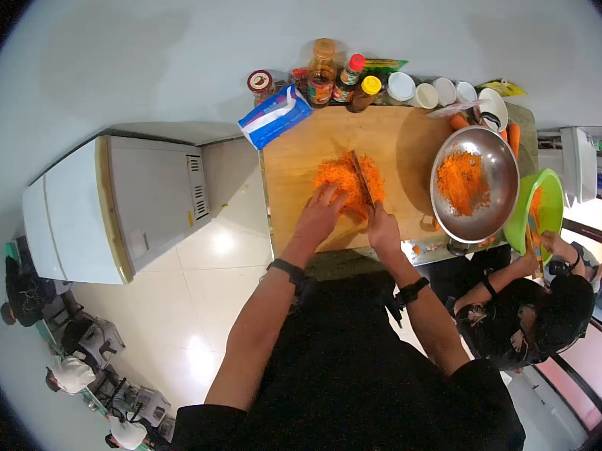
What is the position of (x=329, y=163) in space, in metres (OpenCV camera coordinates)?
(0.074, -0.164, 0.596)

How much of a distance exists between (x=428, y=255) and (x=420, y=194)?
0.746 ft

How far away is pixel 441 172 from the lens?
60.8 centimetres

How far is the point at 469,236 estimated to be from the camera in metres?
0.66

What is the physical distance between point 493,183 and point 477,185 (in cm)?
7.1

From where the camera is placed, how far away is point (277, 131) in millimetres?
537

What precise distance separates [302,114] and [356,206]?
278 mm

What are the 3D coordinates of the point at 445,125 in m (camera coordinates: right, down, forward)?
(0.443, -0.309, 0.563)

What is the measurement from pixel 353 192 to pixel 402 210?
0.650 feet

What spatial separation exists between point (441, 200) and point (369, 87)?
1.411ft

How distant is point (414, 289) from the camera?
447 millimetres

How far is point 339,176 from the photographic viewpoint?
1.907 ft

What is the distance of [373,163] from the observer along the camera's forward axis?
23.74 inches

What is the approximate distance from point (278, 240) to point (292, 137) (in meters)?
0.29

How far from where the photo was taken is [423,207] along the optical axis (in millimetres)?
651

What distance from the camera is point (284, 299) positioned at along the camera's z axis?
391mm

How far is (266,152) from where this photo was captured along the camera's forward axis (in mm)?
603

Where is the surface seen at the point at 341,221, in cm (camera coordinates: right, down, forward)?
(11.6, -1.2, 66.3)
